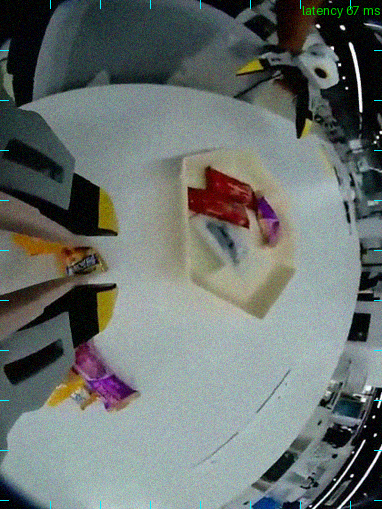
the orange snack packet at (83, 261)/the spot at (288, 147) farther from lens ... the spot at (288, 147)
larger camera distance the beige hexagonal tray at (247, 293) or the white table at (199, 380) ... the beige hexagonal tray
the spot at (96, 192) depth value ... 80 millimetres
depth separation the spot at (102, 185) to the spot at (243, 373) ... 81 millimetres
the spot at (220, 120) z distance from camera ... 248 millimetres
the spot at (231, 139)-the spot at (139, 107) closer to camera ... the spot at (139, 107)
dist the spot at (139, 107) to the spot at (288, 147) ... 400 millimetres
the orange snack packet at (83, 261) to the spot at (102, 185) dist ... 76 millimetres
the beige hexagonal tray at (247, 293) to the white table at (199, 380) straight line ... 127 millimetres
